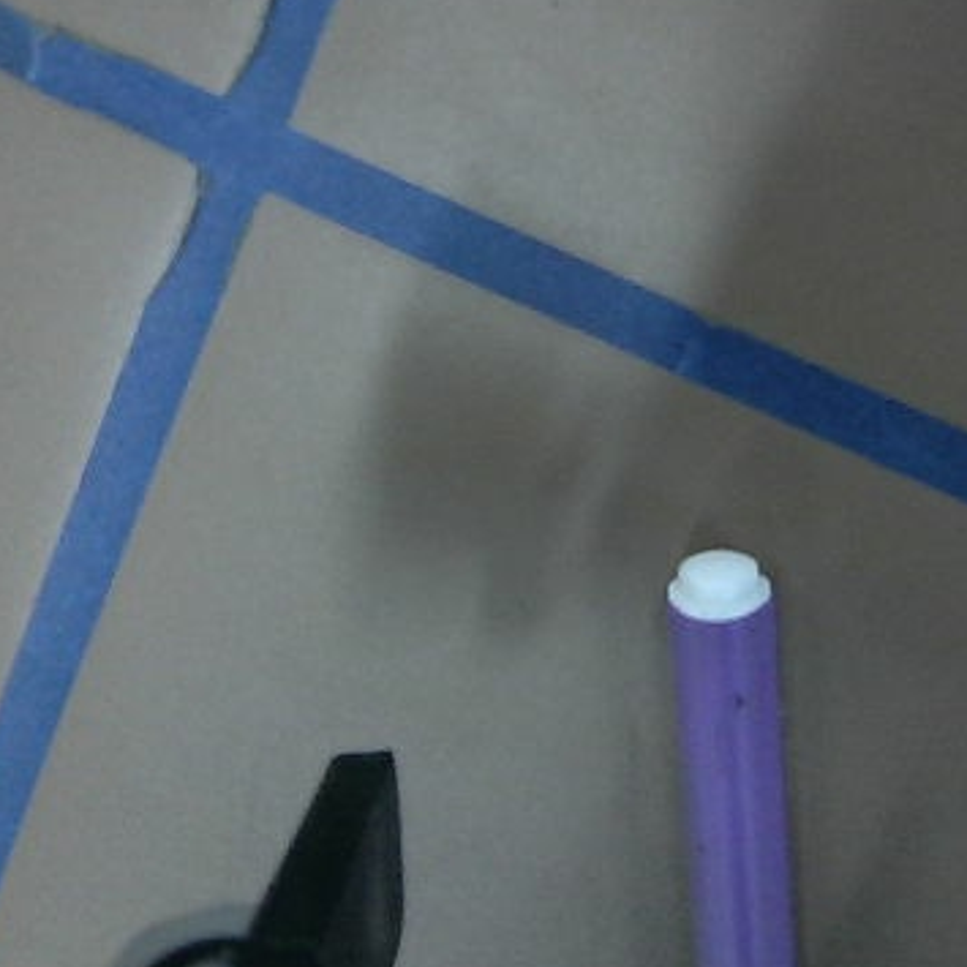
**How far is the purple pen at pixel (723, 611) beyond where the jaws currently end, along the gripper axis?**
2.2 centimeters

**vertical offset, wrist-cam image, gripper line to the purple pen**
up 1.6 centimeters

